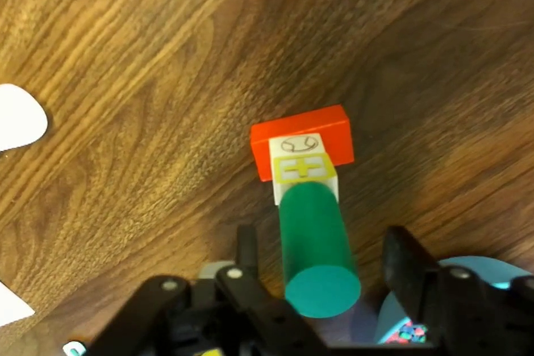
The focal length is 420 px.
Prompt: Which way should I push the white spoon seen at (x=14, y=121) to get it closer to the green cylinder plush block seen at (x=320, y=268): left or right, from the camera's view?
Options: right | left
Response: right

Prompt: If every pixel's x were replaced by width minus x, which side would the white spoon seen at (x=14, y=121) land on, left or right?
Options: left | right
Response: right

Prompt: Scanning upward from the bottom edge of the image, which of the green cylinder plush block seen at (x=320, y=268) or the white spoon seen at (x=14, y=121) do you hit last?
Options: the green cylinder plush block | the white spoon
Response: the white spoon

